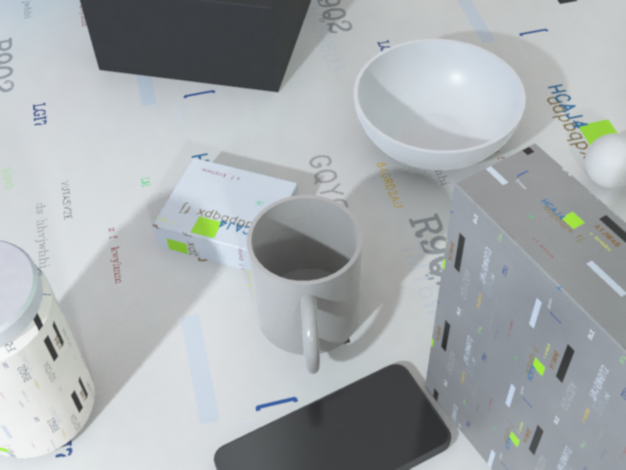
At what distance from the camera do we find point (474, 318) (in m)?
0.47

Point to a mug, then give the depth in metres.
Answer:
[306, 254], 0.632 metres

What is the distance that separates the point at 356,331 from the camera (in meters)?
0.61

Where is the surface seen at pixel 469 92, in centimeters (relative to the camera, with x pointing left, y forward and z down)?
(-13.5, 74.5, -12.3)

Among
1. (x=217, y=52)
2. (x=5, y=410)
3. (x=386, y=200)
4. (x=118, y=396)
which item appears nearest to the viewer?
(x=5, y=410)

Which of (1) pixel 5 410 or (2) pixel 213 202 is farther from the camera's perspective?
(2) pixel 213 202

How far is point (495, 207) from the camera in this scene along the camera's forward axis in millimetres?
417

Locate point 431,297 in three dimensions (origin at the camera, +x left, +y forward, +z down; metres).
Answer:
(-0.086, 0.630, 0.045)

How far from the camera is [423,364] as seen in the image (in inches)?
23.41

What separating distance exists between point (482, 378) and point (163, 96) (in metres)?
0.42

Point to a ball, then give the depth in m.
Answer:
(607, 160), 0.664 m

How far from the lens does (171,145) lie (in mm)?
737

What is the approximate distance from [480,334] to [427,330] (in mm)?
138

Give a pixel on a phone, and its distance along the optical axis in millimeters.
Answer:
(347, 430), 556 millimeters

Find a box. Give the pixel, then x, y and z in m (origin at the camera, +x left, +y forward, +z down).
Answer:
(217, 211), at (0.072, 0.653, -0.017)

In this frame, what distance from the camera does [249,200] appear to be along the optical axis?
65.9 centimetres

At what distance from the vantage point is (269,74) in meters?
0.76

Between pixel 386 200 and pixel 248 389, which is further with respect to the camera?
pixel 386 200

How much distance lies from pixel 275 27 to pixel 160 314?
0.863ft

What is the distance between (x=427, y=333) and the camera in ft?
2.00

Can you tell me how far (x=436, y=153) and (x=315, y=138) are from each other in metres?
0.13
